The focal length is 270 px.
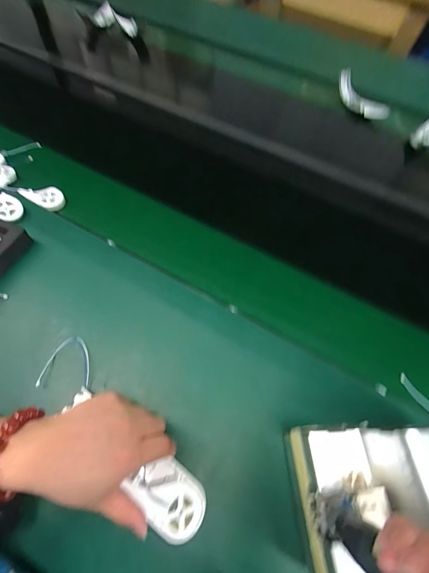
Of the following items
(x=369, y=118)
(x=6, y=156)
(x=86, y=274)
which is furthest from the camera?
(x=369, y=118)

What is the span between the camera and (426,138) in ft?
2.367

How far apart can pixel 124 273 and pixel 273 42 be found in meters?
1.131

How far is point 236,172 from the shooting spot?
48.06 inches

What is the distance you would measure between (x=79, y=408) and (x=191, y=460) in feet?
0.492

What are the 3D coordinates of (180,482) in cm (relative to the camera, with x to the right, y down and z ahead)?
(-3.8, 20.7, 29.6)

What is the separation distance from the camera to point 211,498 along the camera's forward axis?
0.318 metres

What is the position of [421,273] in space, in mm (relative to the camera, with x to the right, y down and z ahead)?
(868, -63, 1157)

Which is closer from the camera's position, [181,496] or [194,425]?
[181,496]

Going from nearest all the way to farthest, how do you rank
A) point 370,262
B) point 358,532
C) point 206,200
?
point 358,532, point 370,262, point 206,200

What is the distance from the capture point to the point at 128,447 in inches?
10.23

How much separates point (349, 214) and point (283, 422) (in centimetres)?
97.4

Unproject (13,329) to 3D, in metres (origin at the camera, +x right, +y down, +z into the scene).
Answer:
(-0.297, 0.061, 0.384)

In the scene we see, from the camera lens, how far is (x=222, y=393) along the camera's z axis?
0.367 meters

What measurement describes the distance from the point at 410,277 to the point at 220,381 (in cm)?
117.7

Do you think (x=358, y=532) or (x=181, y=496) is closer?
(x=358, y=532)

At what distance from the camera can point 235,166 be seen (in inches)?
45.47

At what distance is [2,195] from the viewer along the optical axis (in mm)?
441

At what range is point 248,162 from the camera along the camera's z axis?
3.608 ft

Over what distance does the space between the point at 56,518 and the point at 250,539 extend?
0.693ft

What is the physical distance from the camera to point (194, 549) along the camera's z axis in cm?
30.1

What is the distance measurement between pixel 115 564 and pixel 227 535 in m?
0.119

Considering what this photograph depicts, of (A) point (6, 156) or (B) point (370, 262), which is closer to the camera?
(A) point (6, 156)
